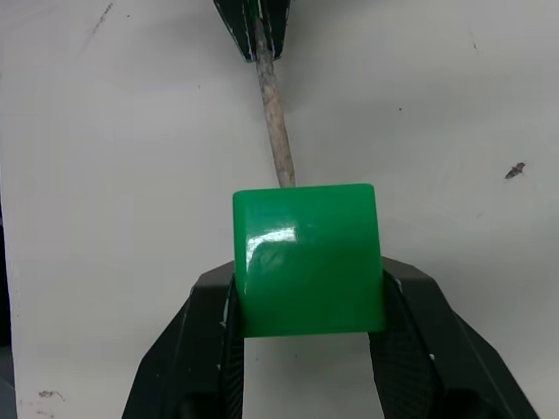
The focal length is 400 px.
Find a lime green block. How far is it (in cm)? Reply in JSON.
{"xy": [308, 256], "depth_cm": 7.9}
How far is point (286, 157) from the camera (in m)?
0.118
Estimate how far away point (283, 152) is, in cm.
11.8
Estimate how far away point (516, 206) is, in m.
0.120
